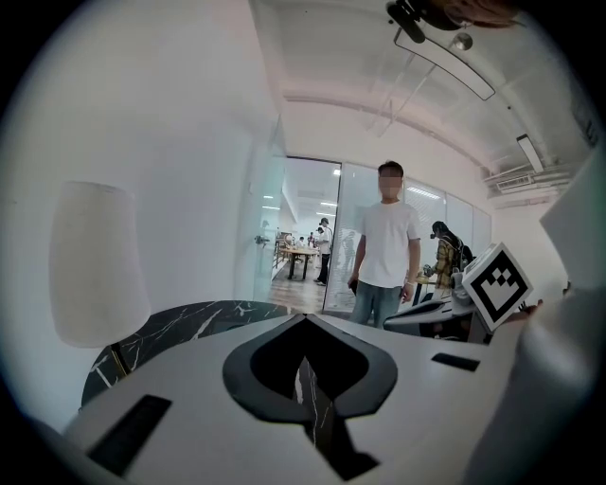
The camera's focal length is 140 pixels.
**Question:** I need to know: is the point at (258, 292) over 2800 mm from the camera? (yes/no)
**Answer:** no

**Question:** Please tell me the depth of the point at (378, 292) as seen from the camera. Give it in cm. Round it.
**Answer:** The camera is 97 cm from the point at (378, 292).

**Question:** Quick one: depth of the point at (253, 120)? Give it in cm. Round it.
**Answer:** 92 cm or so.

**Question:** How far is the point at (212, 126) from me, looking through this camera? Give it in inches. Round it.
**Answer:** Close to 21 in.

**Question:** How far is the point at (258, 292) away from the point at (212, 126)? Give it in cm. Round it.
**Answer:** approx 134 cm

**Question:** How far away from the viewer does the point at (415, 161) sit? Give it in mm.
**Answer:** 1952 mm or so.

